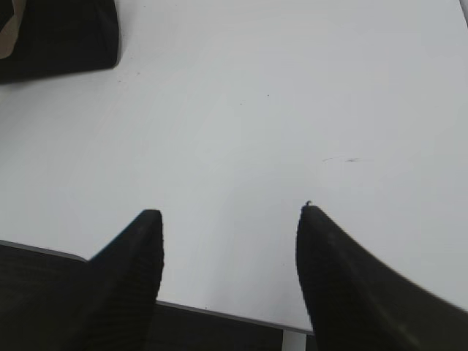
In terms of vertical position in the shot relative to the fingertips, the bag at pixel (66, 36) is further up.
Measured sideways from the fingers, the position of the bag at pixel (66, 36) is 18.2 cm to the left.
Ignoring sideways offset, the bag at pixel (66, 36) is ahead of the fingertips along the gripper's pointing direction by 33.9 cm.
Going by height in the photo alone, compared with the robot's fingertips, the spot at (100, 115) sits higher.
